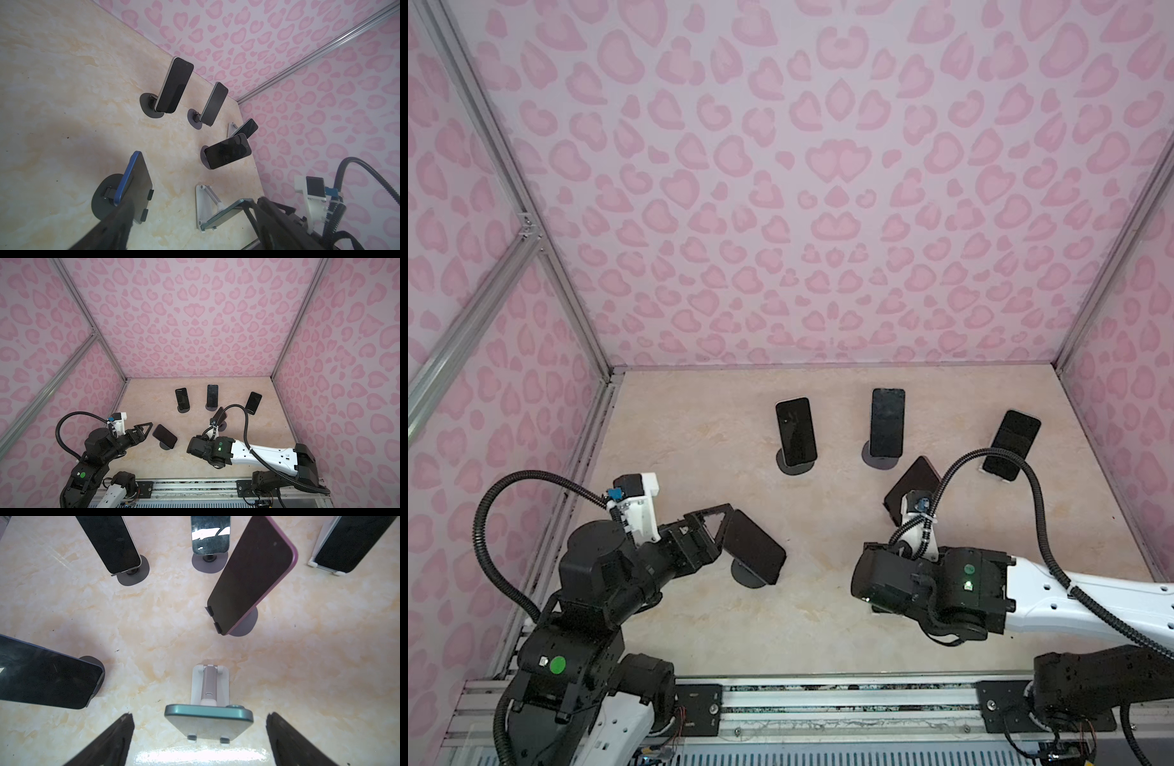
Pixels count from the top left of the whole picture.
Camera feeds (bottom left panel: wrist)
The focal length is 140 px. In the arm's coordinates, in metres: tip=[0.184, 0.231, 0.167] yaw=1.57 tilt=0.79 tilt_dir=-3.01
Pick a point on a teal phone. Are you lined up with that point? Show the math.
Teal phone: pixel (207, 721)
Going straight down, the gripper lands at: (198, 718)
Offset right in the picture ≈ 0.006 m
Offset up in the picture ≈ -0.005 m
Picture right, in the arm's axes = (cos(yaw), sin(yaw)) = (cos(1.57), sin(1.57)) = (0.001, 1.000)
Picture up, in the arm's axes = (-sin(yaw), cos(yaw)) = (-1.000, 0.001)
Move = offset right · picture right + offset up · picture up = 0.006 · (0.001, 1.000) + (-0.005) · (-1.000, 0.001) = (0.005, 0.006) m
Target = tip + move = (0.184, 0.231) + (0.005, 0.006) = (0.189, 0.237) m
Distance to move = √(0.005² + 0.006²) = 0.008 m
Lined up (within 0.02 m)? 0.008 < 0.02, so yes
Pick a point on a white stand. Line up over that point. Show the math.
White stand: pixel (210, 685)
Going straight down, the gripper lands at: (198, 718)
Offset right in the picture ≈ 0.005 m
Offset up in the picture ≈ 0.025 m
Picture right, in the arm's axes = (cos(yaw), sin(yaw)) = (cos(1.57), sin(1.57)) = (0.001, 1.000)
Picture up, in the arm's axes = (-sin(yaw), cos(yaw)) = (-1.000, 0.001)
Move = offset right · picture right + offset up · picture up = 0.005 · (0.001, 1.000) + 0.025 · (-1.000, 0.001) = (-0.025, 0.005) m
Target = tip + move = (0.184, 0.231) + (-0.025, 0.005) = (0.159, 0.236) m
Distance to move = √((-0.025)² + 0.005²) = 0.025 m
Already lined up (within 0.02 m)? 0.025 ≥ 0.02, so no
